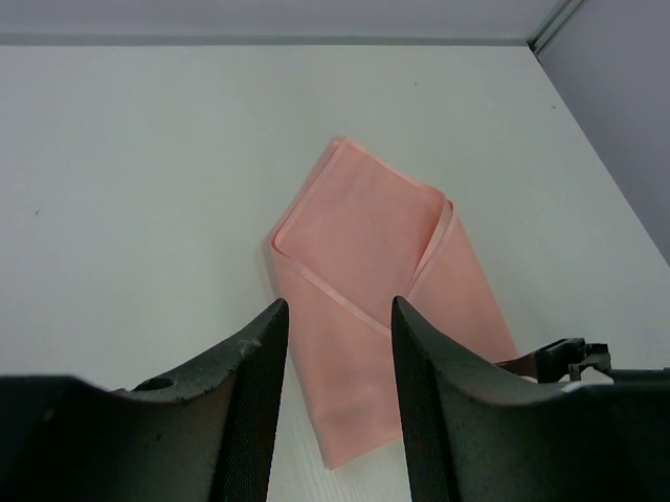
Input: Camera distance of the cloth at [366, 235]?
Options: 737mm | 464mm | 1864mm | 1172mm
Output: 464mm
Input: In order to align with the cloth, should the arm translate left or right?
Options: right | left
Output: right
